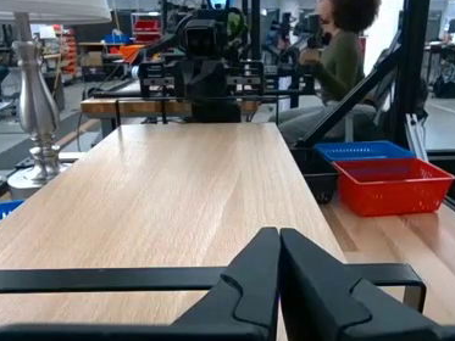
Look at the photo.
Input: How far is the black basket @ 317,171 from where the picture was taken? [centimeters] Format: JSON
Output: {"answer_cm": 70.4}
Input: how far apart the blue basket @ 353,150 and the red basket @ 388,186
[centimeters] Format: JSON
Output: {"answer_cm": 18.2}
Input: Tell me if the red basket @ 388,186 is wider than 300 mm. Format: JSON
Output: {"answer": false}
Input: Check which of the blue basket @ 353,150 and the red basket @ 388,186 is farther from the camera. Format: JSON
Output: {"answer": "blue basket"}
